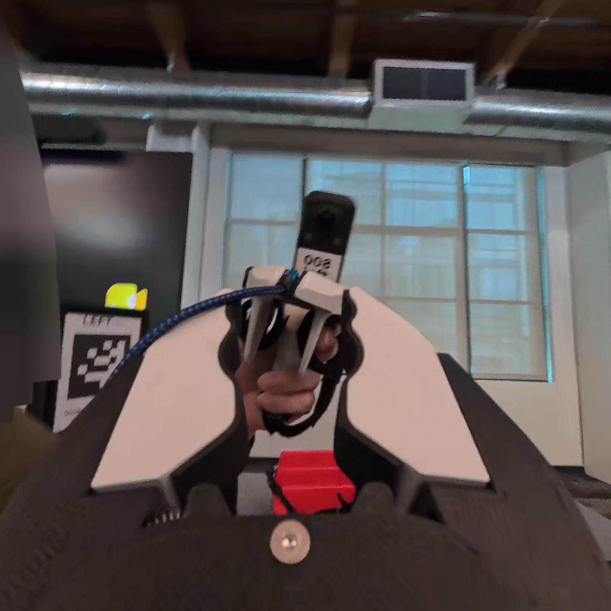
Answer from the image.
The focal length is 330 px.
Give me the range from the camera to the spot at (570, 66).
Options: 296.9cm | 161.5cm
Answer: 296.9cm
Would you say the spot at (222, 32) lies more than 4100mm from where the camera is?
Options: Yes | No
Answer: No
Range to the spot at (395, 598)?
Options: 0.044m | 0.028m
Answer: 0.044m
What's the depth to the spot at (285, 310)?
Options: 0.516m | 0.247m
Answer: 0.247m
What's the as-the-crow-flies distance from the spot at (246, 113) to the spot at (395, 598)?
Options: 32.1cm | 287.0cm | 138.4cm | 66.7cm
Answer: 287.0cm
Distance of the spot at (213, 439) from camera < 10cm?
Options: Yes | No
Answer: Yes
